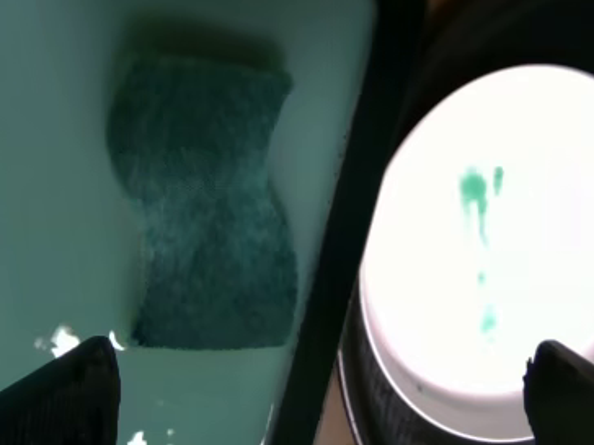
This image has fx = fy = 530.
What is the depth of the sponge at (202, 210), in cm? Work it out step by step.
Actual span ≈ 11.3 cm
Opposite edges: (198, 57), (206, 349)
Span in the image = √((206 - 198)² + (349 - 57)²) = 292 px
Depth = focal length × actual span / span in the image = 530 × 11.3 / 292 = 20.5 cm
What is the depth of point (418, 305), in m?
0.26
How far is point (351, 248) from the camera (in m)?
0.24
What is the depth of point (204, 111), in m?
0.20
